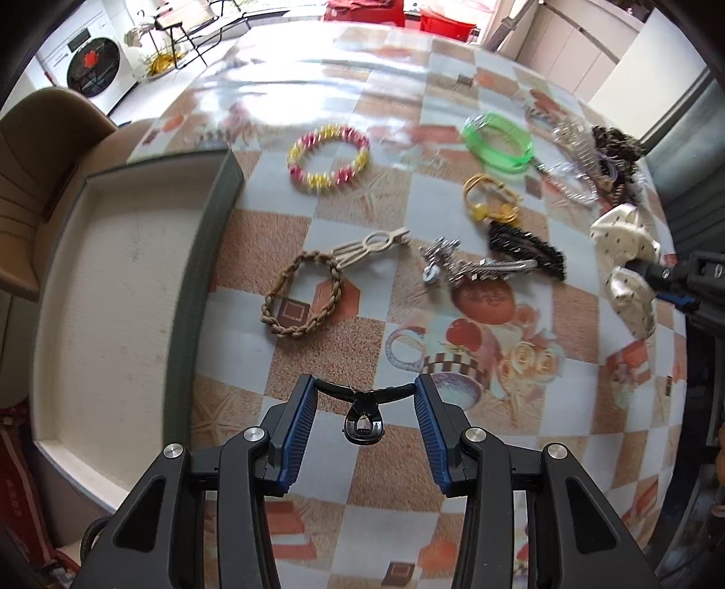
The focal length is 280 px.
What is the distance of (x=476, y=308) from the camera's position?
187 millimetres

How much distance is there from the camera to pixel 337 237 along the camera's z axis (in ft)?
0.631

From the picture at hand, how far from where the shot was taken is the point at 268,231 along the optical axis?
0.191m

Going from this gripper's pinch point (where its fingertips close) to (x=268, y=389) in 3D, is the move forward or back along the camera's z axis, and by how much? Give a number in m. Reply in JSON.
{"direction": "forward", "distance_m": 0.036}

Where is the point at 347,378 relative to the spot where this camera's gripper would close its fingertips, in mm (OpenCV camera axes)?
(-11, 8, 41)

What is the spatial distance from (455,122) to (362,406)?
10.87 inches

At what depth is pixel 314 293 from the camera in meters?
0.183

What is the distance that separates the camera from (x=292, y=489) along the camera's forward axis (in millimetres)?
152

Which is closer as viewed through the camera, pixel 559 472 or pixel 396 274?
pixel 559 472

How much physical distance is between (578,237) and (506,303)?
12.6 centimetres

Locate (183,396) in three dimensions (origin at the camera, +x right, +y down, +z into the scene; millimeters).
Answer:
(-119, 56, 148)

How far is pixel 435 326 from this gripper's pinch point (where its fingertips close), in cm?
7.3

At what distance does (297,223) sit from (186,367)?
0.127m

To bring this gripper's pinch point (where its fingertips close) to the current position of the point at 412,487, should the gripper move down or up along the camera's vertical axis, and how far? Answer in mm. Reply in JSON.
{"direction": "down", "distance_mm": 83}

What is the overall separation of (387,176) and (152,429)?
27.0 centimetres

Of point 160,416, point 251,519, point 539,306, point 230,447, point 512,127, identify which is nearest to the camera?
point 251,519

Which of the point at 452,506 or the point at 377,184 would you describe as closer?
the point at 452,506

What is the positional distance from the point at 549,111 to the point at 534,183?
0.182 meters

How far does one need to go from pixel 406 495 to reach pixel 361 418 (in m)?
0.093

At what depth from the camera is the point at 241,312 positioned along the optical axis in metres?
0.177

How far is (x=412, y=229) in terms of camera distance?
197 millimetres

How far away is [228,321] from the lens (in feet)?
0.574

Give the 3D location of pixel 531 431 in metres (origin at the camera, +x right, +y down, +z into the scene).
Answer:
(0.123, 0.090, 0.168)

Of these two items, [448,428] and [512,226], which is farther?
[512,226]

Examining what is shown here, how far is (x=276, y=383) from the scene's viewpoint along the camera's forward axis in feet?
0.551

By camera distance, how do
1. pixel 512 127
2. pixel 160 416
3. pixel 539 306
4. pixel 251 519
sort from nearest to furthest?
1. pixel 251 519
2. pixel 160 416
3. pixel 539 306
4. pixel 512 127

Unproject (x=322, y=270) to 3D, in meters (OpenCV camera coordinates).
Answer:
(-0.029, -0.026, 0.187)
